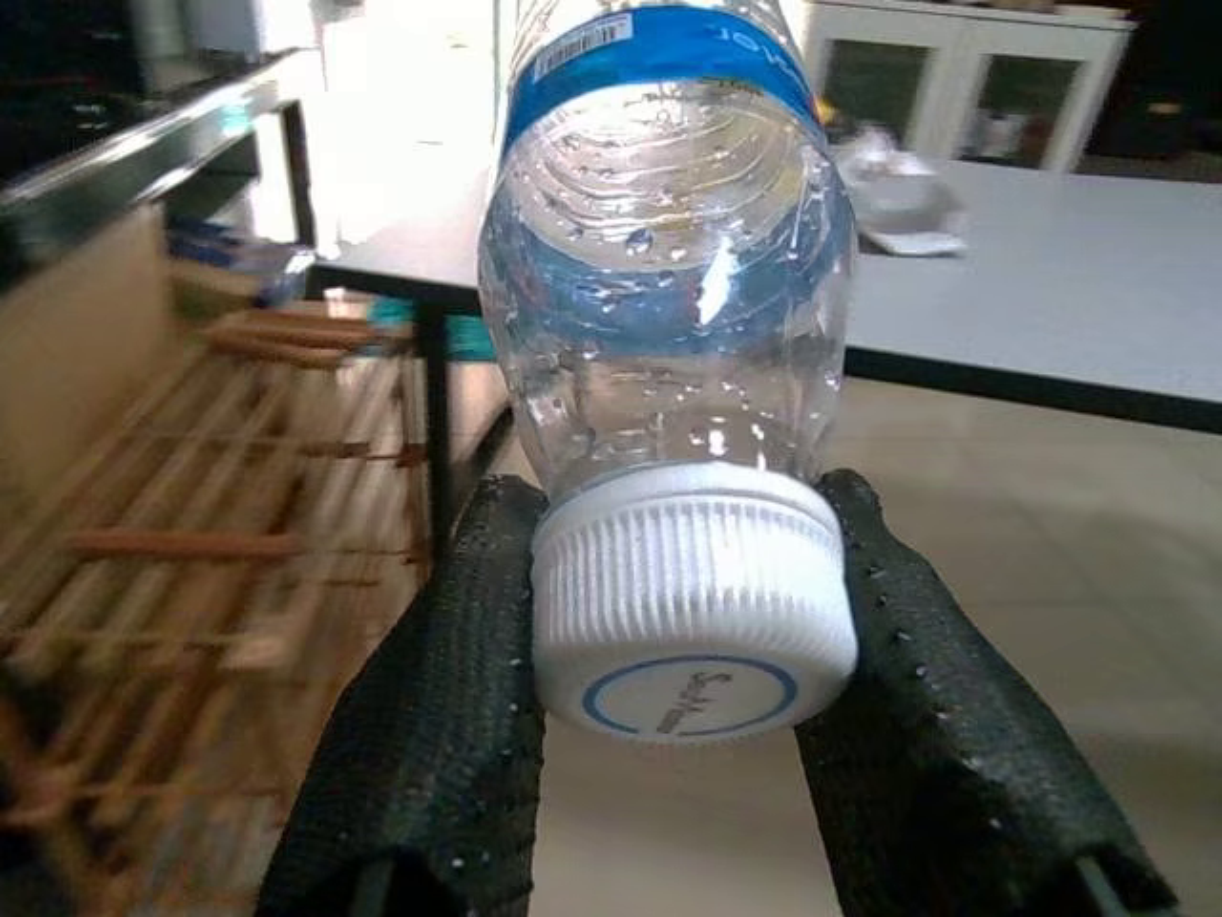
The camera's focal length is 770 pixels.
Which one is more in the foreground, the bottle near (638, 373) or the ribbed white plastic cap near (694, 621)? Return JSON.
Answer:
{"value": "ribbed white plastic cap"}
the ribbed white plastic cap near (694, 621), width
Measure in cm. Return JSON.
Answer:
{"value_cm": 2.7}
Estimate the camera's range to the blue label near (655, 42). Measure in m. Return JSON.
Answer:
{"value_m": 0.102}
